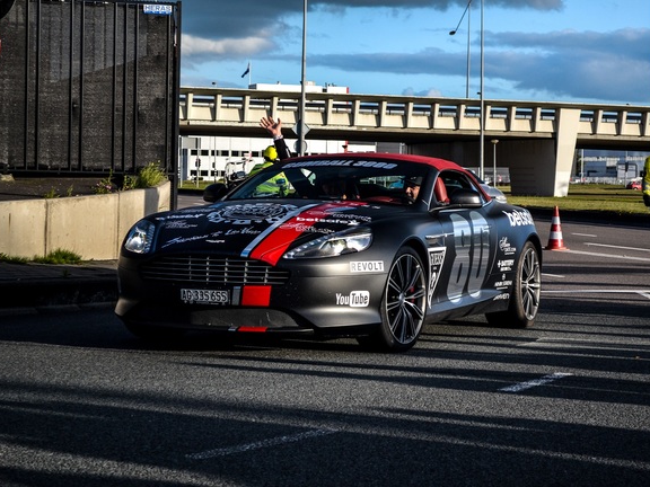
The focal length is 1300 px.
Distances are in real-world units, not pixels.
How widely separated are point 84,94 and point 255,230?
12641mm

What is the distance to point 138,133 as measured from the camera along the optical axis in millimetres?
20940

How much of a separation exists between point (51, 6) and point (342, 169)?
11600 mm

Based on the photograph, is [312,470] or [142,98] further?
[142,98]

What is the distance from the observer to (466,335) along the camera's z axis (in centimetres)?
1020

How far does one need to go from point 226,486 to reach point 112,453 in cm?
73

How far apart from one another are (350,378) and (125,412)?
68.0 inches

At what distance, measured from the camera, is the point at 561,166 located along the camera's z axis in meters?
77.5

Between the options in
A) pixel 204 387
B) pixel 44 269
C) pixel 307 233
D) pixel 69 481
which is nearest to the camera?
pixel 69 481

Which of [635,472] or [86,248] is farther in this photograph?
[86,248]

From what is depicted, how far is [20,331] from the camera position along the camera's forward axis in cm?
976

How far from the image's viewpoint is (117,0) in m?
20.5

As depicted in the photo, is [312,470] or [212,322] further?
[212,322]

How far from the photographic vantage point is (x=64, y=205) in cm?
1534

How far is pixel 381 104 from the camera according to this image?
69983 mm

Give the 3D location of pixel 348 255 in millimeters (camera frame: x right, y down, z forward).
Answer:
(150, 77, 8437)

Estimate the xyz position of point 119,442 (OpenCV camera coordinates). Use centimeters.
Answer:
(-88, 85, 554)

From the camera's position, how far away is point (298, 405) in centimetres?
659

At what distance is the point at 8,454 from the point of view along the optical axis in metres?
5.22

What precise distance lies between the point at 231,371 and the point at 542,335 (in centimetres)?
344

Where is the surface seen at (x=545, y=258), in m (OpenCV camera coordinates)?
(3.55, 0.25, 20.95)

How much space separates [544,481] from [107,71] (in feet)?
54.0

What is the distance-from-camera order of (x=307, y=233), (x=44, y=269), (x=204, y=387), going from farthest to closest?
(x=44, y=269) → (x=307, y=233) → (x=204, y=387)
